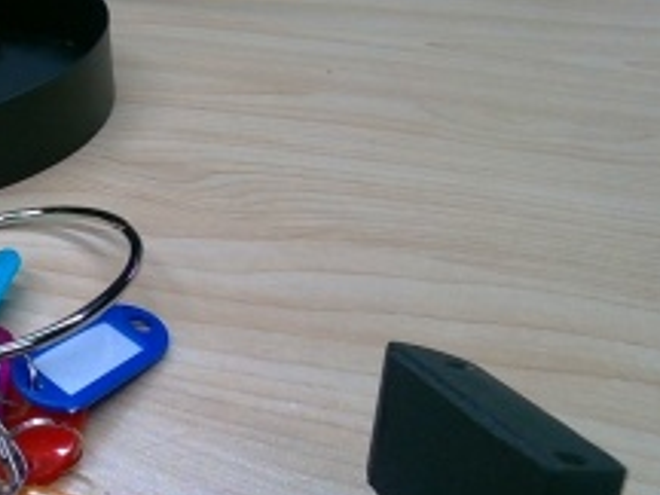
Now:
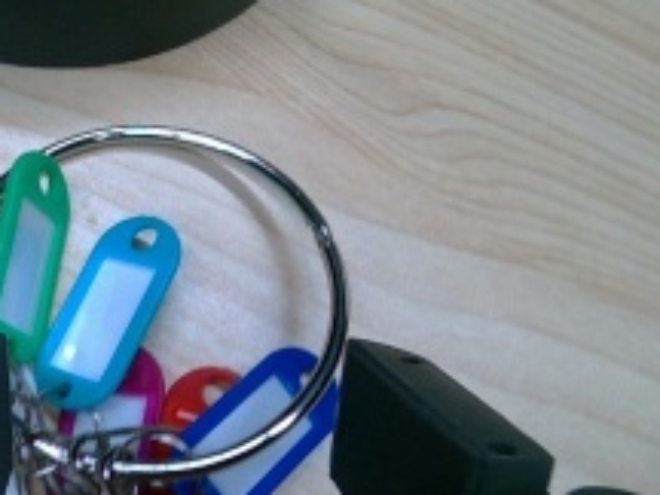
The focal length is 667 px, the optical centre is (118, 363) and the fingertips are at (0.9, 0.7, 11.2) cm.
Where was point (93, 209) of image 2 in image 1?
out of view
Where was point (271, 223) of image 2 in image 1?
[99, 251]
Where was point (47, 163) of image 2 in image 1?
out of view
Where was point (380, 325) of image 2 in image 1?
[197, 291]
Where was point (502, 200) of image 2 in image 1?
[277, 208]
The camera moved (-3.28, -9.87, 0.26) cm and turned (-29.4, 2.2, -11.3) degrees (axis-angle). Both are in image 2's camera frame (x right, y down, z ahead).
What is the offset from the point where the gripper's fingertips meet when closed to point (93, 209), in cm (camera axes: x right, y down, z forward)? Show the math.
In image 1: out of view, so can't triangulate
Depth by eye ~ 16.0 cm
Right of the camera = (x - centre x) * depth / focal length = (93 - 118) * 16.0 / 667 = -0.6 cm
Down from the camera = (y - centre y) * depth / focal length = (209 - 363) * 16.0 / 667 = -3.7 cm
From the fingertips = (right, down, depth) - fingertips = (-0.6, -3.7, 16.0) - (0.9, 0.7, 11.2) = (-1.5, -4.4, 4.8) cm
If I closed now, would that point be between the fingertips? no
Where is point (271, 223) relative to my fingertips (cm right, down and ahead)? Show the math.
In image 1: (99, 251)
Lens distortion: small
Corrected for the turn = (99, 251) rotated by (29.4, -2.2, 11.3) degrees = (133, -179)
Shift in y = -179 - 223 = -402 px
Pixels from centre = -179 - 363 = -542 px
Depth = (focal length * move down - pixels from centre * move ahead) / shift = (667 * (-9.87) - (-542) * 0.26) / (-402) = (-6583.29 - (-140.92)) / (-402) = -6442.37 / (-402) = 16.0 cm
Right of the camera = (x - centre x) * depth / focal length = (271 - 118) * 16.0 / 667 = 3.7 cm
Down from the camera = (y - centre y) * depth / focal length = (223 - 363) * 16.0 / 667 = -3.4 cm
From the fingertips = (right, down, depth) - fingertips = (3.7, -3.4, 16.0) - (0.9, 0.7, 11.2) = (2.8, -4.1, 4.8) cm
If I closed now, would that point be between the fingertips? no
